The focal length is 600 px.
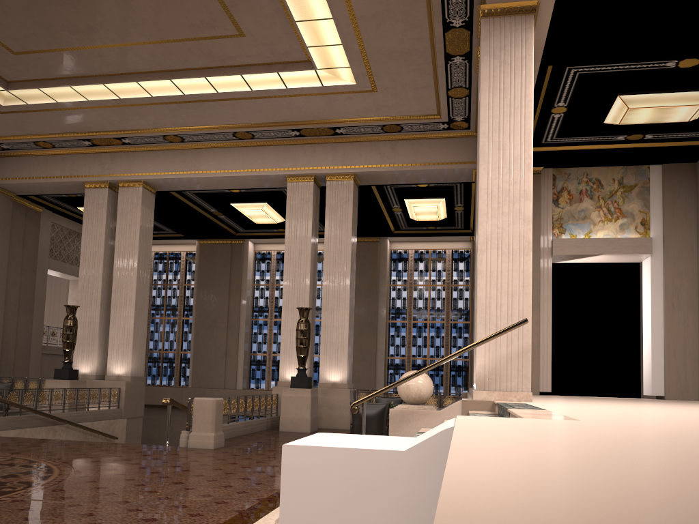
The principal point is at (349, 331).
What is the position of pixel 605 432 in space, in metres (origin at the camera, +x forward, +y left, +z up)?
(2.84, -1.21, -0.48)

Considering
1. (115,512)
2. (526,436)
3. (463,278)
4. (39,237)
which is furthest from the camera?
(463,278)

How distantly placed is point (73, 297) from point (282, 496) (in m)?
20.9

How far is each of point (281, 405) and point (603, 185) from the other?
29.6 feet

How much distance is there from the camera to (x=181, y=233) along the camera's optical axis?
22.2 meters

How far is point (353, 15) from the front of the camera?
10.1 metres

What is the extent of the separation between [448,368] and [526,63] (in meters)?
14.4

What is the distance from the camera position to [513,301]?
785 cm

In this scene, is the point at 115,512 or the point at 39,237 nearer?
the point at 115,512

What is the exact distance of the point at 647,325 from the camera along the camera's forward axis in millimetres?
13853

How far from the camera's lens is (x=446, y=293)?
21754 mm

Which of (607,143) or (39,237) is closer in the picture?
(607,143)

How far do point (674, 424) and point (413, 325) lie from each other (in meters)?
18.3

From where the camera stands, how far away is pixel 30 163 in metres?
16.7

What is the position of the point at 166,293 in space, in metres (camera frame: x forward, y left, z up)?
(23.83, 7.24, 1.48)

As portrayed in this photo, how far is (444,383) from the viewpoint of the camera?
21498mm

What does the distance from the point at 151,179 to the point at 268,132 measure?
3579 mm

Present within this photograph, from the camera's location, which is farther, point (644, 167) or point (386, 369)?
point (386, 369)

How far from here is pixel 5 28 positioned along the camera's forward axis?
11.1 m

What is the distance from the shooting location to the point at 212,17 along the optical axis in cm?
1054

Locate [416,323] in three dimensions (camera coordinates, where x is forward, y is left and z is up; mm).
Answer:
(21896, -2423, 264)

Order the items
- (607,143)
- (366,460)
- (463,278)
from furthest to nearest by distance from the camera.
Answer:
(463,278) > (607,143) > (366,460)

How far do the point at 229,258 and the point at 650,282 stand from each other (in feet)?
48.1
